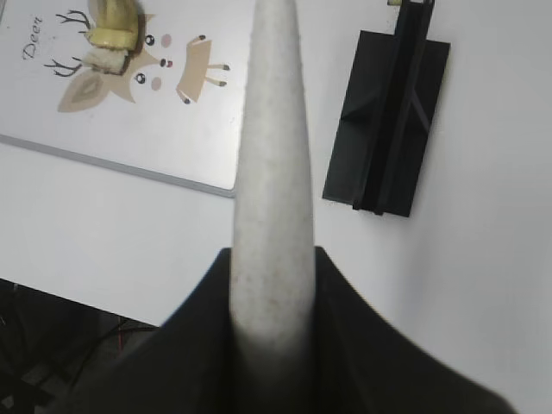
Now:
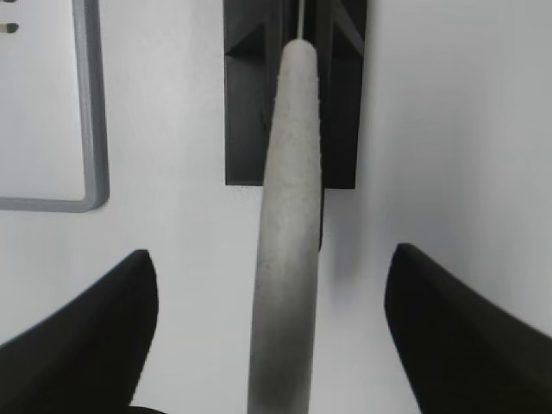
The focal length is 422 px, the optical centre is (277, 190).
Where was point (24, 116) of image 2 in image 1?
[212, 133]
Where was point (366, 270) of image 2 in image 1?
[408, 280]
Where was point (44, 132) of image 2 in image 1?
[220, 144]
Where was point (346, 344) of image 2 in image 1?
hidden
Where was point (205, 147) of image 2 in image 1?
[314, 171]
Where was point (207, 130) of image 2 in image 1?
[318, 161]
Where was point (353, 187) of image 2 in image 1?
[407, 216]
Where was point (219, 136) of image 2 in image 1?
[325, 167]
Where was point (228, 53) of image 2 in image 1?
[342, 118]
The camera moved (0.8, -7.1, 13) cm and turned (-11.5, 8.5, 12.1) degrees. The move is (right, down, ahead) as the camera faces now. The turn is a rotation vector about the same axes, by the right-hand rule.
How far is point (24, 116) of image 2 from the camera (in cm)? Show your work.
Same point in image 1: (212, 133)
Lens distortion: small
With the camera's turn undone = (212, 133) rotated by (11.5, -8.5, -12.1) degrees = (120, 63)
Shift in x = 120 − 24 = 96 px
Pixels from centre = 120 − 277 = -157 px
Depth = (focal length × move right − pixels from centre × move ahead) ÷ shift = (422 × 0.8 − (-157) × 13) ÷ 96 = (337.6 − (-2041)) ÷ 96 = 2378.6 ÷ 96 = 24.8 cm
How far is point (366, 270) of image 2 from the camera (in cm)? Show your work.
Same point in image 1: (408, 280)
Lens distortion: small
With the camera's turn undone = (408, 280) rotated by (11.5, -8.5, -12.1) degrees = (347, 171)
Shift in y = 171 − 270 = -99 px
Pixels from centre = 171 − 190 = -19 px
Depth = (focal length × move down − pixels from centre × move ahead) ÷ shift = (422 × (-7.1) − (-19) × 13) ÷ (-99) = (-2996.2 − (-247)) ÷ (-99) = -2749.2 ÷ (-99) = 27.8 cm
